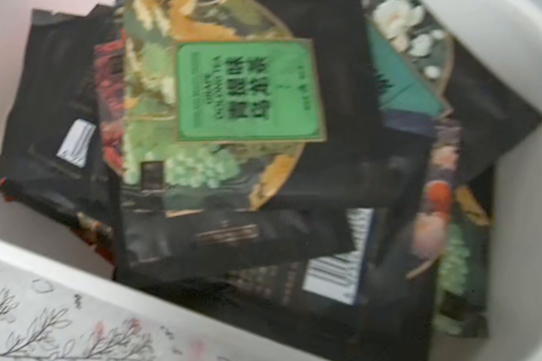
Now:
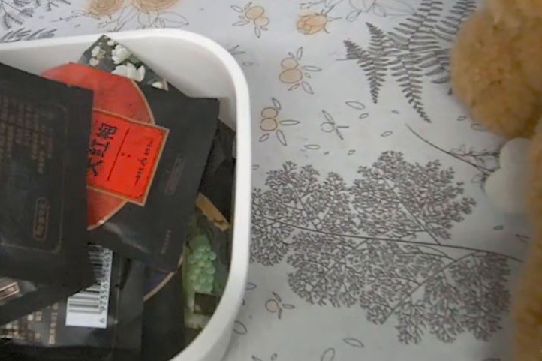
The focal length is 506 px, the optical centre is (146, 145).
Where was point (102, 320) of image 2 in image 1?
[348, 294]
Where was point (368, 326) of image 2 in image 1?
out of view
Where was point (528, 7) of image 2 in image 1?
out of view
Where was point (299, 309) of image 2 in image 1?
out of view
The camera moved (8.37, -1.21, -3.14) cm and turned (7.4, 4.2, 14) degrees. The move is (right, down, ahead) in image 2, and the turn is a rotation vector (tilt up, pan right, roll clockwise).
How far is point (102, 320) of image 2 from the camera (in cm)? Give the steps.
Same point in image 1: (348, 294)
Lens distortion: small, but non-square pixels can throw off triangulation
Estimated depth ~ 19.8 cm
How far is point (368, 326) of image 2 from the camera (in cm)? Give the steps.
Same point in image 1: out of view, so can't triangulate
Estimated depth ~ 21.6 cm
